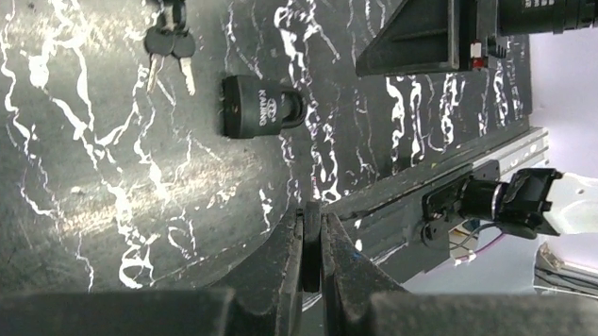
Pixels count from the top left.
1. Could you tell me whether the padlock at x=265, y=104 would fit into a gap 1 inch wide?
no
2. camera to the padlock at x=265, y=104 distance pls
14.7 inches
